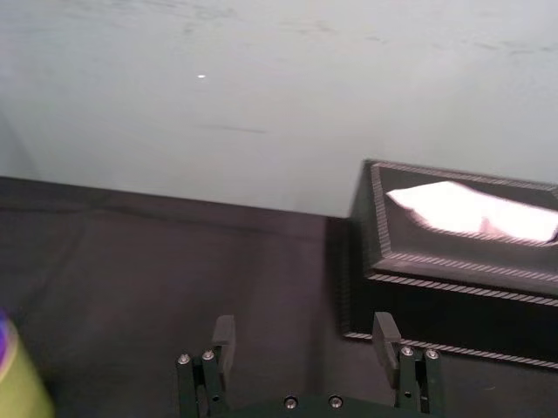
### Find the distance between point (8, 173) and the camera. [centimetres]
Roughly 75.3 cm

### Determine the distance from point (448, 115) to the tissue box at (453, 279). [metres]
Roughly 0.426 m

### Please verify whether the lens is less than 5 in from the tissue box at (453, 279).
No

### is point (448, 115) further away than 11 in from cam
Yes

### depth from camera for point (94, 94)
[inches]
Roughly 23.8 in

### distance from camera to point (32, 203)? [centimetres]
Roughly 36.9 cm

